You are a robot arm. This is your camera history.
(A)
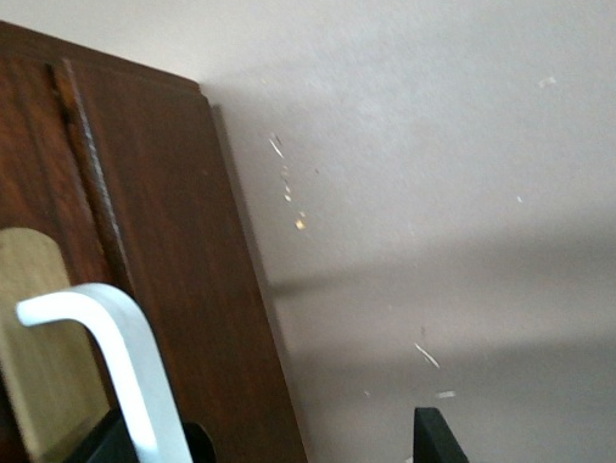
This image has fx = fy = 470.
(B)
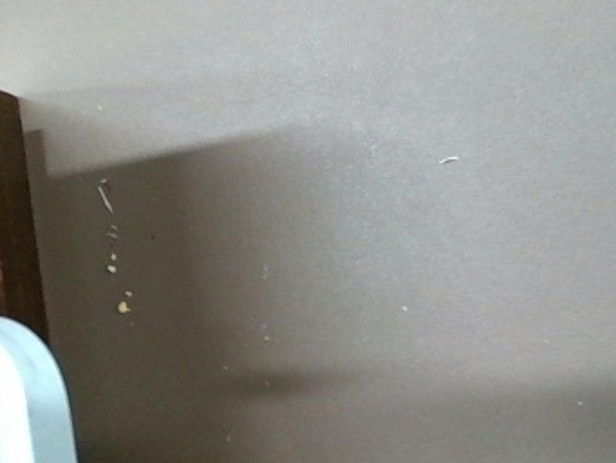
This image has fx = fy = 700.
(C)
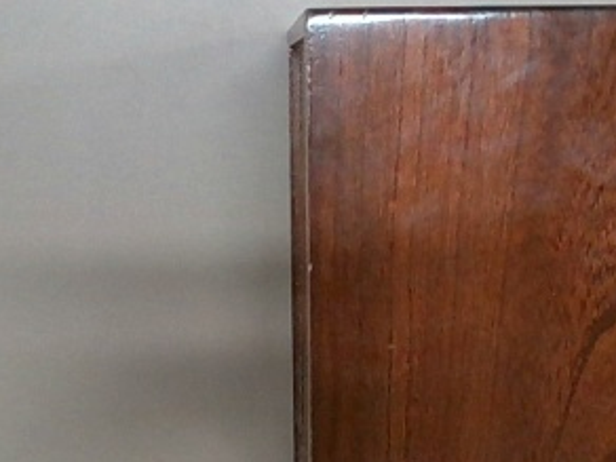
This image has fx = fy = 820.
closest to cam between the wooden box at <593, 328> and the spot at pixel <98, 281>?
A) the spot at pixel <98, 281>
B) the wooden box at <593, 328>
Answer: B)
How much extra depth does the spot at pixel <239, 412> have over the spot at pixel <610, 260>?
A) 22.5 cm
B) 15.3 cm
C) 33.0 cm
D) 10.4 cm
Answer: A)
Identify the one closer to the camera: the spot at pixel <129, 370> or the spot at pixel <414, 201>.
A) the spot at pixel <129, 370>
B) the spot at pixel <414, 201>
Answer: B)
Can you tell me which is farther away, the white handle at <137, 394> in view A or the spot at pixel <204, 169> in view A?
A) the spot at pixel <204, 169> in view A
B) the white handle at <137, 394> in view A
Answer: A)
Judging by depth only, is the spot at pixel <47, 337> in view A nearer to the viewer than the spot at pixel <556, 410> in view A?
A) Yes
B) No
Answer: A)
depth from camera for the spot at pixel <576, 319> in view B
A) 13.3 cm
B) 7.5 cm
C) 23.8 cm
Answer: C)
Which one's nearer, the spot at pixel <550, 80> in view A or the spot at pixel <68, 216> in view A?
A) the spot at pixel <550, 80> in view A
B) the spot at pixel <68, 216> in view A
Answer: B)
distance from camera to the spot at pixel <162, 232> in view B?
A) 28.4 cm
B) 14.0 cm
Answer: A)
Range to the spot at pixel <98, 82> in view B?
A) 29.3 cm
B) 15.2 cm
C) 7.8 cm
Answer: A)
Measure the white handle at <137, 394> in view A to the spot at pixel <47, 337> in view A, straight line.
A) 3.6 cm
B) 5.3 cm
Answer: A)
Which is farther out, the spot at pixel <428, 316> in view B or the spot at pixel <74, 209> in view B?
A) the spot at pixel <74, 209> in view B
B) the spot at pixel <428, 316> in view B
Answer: A)
